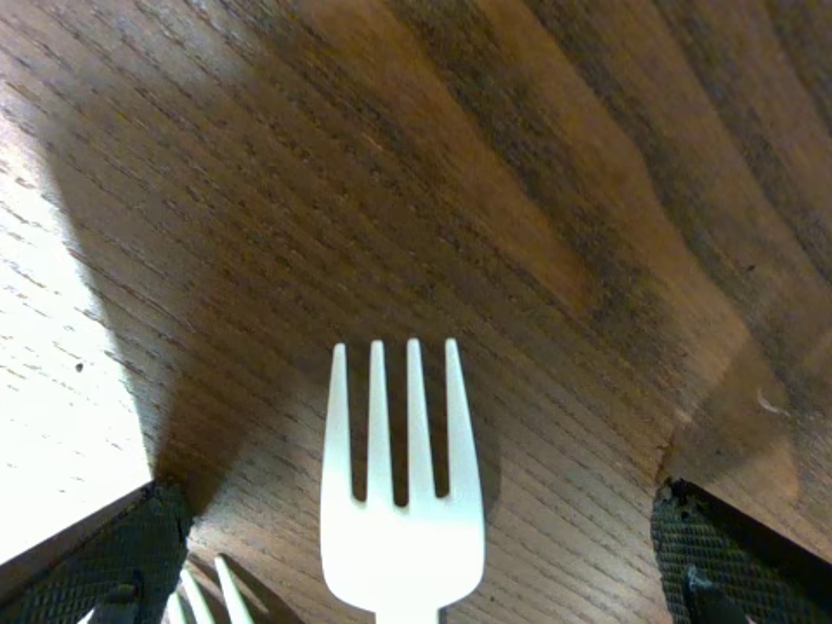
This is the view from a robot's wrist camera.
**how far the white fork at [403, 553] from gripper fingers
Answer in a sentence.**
Measured at the fingertips, my distance to the white fork at [403, 553] is 0.7 centimeters.

